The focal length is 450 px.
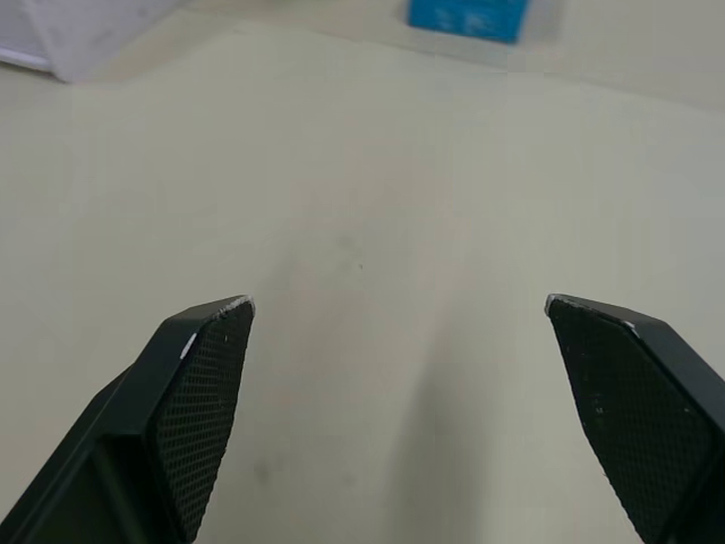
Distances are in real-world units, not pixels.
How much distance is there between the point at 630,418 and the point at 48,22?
1.137 feet

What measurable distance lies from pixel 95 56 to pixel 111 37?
2.1cm

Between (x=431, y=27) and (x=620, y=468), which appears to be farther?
(x=431, y=27)

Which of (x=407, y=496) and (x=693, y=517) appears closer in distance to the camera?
(x=693, y=517)

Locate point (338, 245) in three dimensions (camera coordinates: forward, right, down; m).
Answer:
(0.206, -0.012, -0.010)

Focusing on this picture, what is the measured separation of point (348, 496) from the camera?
0.132m

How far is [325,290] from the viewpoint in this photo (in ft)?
0.617

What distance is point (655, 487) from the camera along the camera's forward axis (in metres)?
0.066

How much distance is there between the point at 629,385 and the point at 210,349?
70 millimetres

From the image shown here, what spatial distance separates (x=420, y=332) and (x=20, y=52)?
0.317 meters

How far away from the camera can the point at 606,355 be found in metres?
0.079

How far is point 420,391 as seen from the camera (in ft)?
0.522

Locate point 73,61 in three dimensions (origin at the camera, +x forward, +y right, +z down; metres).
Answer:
(0.281, -0.185, -0.130)

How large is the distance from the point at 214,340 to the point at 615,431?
71mm

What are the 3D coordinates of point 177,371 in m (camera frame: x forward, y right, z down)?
(0.065, -0.027, 0.015)

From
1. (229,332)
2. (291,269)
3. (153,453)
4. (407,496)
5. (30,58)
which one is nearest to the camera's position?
(153,453)

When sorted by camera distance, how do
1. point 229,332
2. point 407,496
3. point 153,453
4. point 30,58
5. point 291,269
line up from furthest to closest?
point 30,58
point 291,269
point 407,496
point 229,332
point 153,453

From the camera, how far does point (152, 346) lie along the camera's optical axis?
0.226 feet

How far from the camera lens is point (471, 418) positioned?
151mm

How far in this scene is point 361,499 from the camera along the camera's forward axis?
13.3 cm

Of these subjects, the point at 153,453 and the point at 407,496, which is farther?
the point at 407,496

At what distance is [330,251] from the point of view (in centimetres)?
20.4
